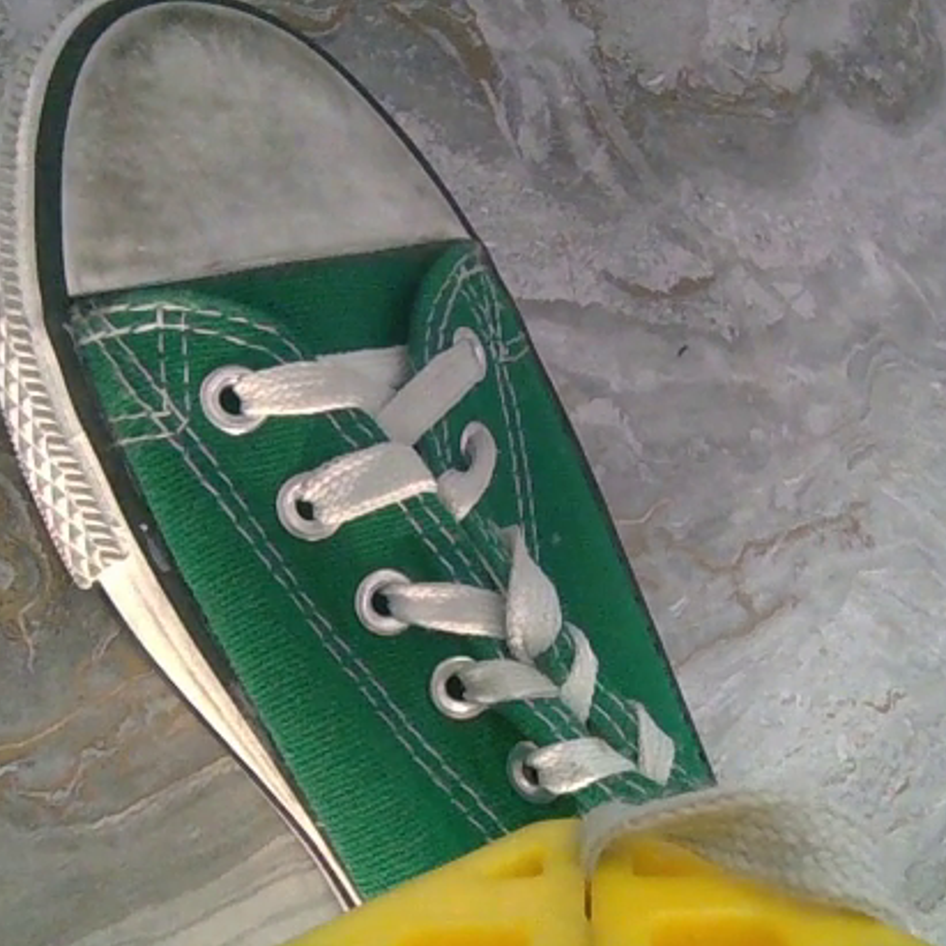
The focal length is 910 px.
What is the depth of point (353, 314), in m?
0.141
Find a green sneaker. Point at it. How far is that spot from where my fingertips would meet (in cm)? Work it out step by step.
Where the fingertips would meet: at (576, 870), depth ≈ 9.3 cm
Green sneaker: at (293, 438), depth ≈ 12.9 cm
Ahead = object depth - fingertip depth = 12.9 - 9.3 = 3.6 cm
Right of the fingertips ≈ -4.0 cm
Down from the fingertips ≈ -4.8 cm
Total distance = sqrt(ahead^2 + right^2 + down^2) = sqrt(3.6^2 + (-4.0)^2 + (-4.8)^2) = 7.2 cm
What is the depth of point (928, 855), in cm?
23.2
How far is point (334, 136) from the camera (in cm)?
14.7
